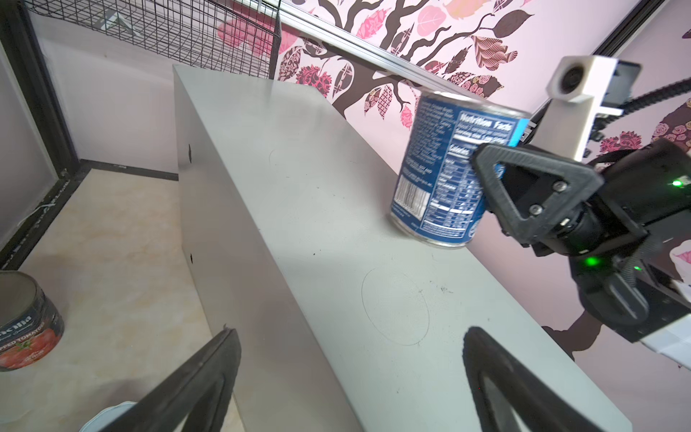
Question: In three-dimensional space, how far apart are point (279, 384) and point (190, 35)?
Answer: distance from point (279, 384) to point (190, 35) is roughly 22.2 inches

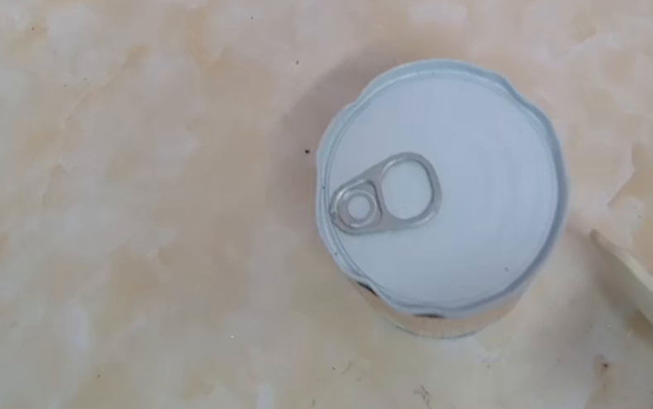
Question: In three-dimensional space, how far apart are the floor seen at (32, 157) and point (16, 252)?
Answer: distance from the floor seen at (32, 157) to point (16, 252) is roughly 1.6 inches

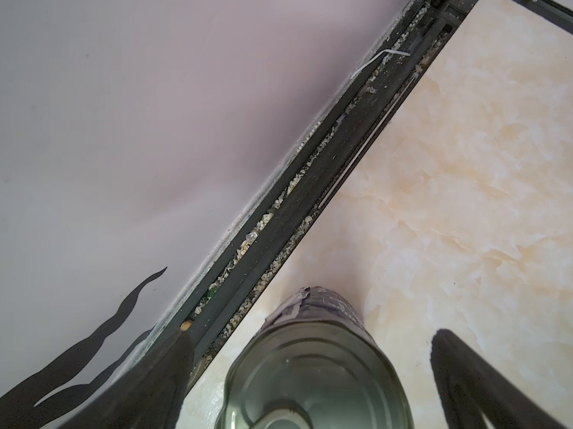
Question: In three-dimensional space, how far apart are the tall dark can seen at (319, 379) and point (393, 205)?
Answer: distance from the tall dark can seen at (319, 379) to point (393, 205) is roughly 5.8 inches

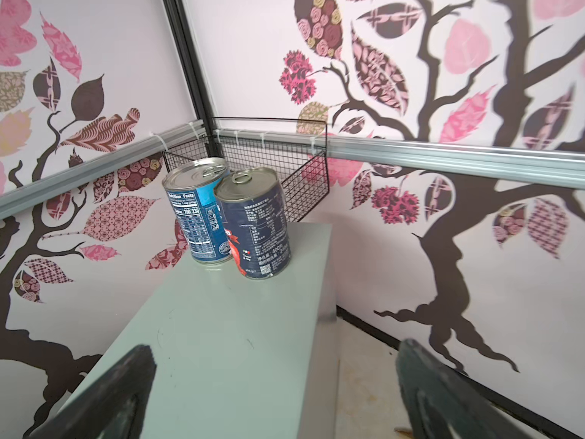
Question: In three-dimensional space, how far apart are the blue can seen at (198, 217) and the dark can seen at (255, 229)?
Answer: distance from the blue can seen at (198, 217) to the dark can seen at (255, 229) is roughly 3.2 inches

